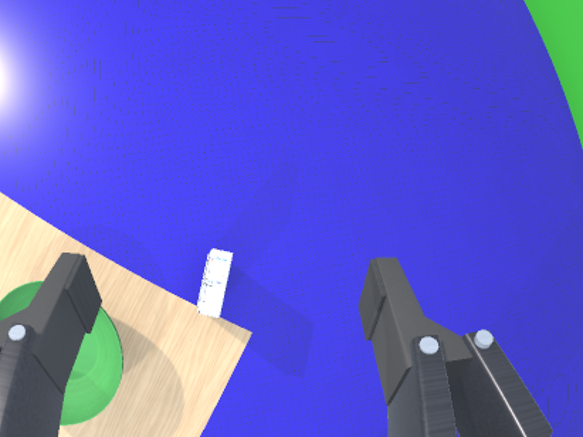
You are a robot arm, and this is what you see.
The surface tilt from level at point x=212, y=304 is 0°.
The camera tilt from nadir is 17°.
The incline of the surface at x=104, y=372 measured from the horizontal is 39°.
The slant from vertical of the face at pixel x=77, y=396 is 49°.
